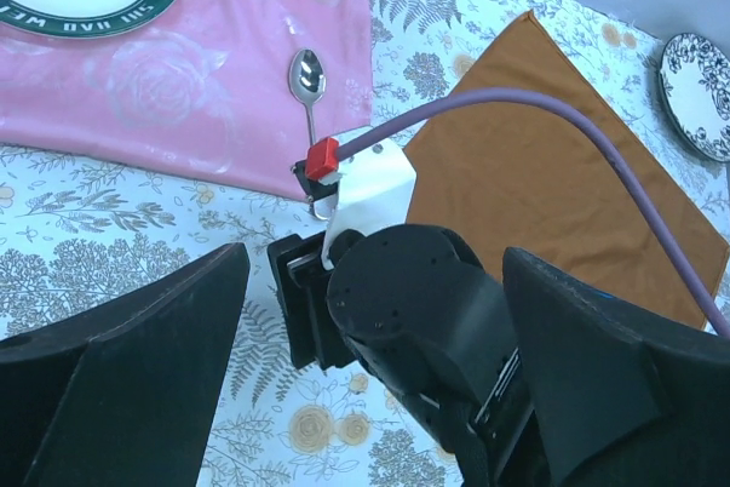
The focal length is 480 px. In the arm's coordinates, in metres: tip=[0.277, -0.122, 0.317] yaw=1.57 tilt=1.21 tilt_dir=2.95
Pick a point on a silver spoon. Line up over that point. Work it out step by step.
Silver spoon: at (305, 74)
Where the gripper would land: (223, 308)
Error right in the image ≈ 0.052 m
Error up in the image ≈ 0.224 m
Image right, in the arm's axes = (cos(yaw), sin(yaw)) = (cos(1.57), sin(1.57)) = (0.001, 1.000)
Image up, in the arm's axes = (-sin(yaw), cos(yaw)) = (-1.000, 0.001)
Move = error right × image right + error up × image up = 0.052 × (0.001, 1.000) + 0.224 × (-1.000, 0.001) = (-0.224, 0.052) m
Goal = tip + move = (0.277, -0.122) + (-0.224, 0.052) = (0.053, -0.070) m
Length of the move = √((-0.224)² + 0.052²) = 0.230 m
Lined up already (within 0.02 m)? 0.230 ≥ 0.02, so no
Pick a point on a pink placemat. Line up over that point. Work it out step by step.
Pink placemat: at (184, 96)
Where the gripper would land: (223, 308)
Error right in the image ≈ -0.053 m
Error up in the image ≈ 0.183 m
Image right, in the arm's axes = (cos(yaw), sin(yaw)) = (cos(1.57), sin(1.57)) = (0.001, 1.000)
Image up, in the arm's axes = (-sin(yaw), cos(yaw)) = (-1.000, 0.001)
Move = error right × image right + error up × image up = -0.053 × (0.001, 1.000) + 0.183 × (-1.000, 0.001) = (-0.183, -0.053) m
Goal = tip + move = (0.277, -0.122) + (-0.183, -0.053) = (0.094, -0.175) m
Length of the move = √((-0.183)² + (-0.053)²) = 0.191 m
Lined up already (within 0.02 m)? 0.191 ≥ 0.02, so no
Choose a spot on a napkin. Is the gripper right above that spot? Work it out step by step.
Napkin: at (510, 177)
Where the gripper would land: (223, 308)
Error right in the image ≈ 0.311 m
Error up in the image ≈ 0.163 m
Image right, in the arm's axes = (cos(yaw), sin(yaw)) = (cos(1.57), sin(1.57)) = (0.001, 1.000)
Image up, in the arm's axes = (-sin(yaw), cos(yaw)) = (-1.000, 0.001)
Move = error right × image right + error up × image up = 0.311 × (0.001, 1.000) + 0.163 × (-1.000, 0.001) = (-0.163, 0.311) m
Goal = tip + move = (0.277, -0.122) + (-0.163, 0.311) = (0.114, 0.189) m
Length of the move = √((-0.163)² + 0.311²) = 0.351 m
Lined up (within 0.02 m)? 0.351 ≥ 0.02, so no
